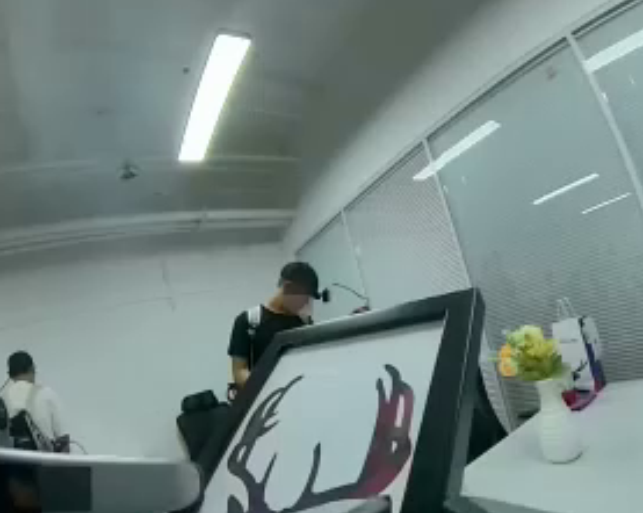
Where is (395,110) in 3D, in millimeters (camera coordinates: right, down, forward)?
(494, -1072, 2499)

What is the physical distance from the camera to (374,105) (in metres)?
2.683

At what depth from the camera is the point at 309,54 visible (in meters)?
2.870

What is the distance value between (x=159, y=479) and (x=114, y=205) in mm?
4092

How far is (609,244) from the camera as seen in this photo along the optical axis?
4.085 feet

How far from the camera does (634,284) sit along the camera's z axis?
1.133 meters

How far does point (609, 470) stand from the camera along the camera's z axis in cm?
42.8

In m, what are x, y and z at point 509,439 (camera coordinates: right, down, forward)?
(0.510, 0.504, 0.785)

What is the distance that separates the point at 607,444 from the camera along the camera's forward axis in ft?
1.705

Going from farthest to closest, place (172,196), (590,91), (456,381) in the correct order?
(172,196) > (590,91) > (456,381)

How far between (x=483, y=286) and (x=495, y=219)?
0.397m

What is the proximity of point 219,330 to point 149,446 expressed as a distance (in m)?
1.304

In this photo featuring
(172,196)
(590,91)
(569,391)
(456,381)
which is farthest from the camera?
(172,196)

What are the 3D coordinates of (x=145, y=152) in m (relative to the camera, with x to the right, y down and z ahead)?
(-1.718, -1.034, 3.450)

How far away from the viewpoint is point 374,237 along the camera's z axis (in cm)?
276.3

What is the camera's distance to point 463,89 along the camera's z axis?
1.978 metres

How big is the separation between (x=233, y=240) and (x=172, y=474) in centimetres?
402.1

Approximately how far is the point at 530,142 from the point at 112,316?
3.687 m

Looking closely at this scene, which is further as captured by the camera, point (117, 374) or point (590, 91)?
point (117, 374)

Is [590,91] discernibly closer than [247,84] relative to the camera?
Yes

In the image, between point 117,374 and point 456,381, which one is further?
point 117,374

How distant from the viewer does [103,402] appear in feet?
9.754

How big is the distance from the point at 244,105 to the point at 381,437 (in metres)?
3.472
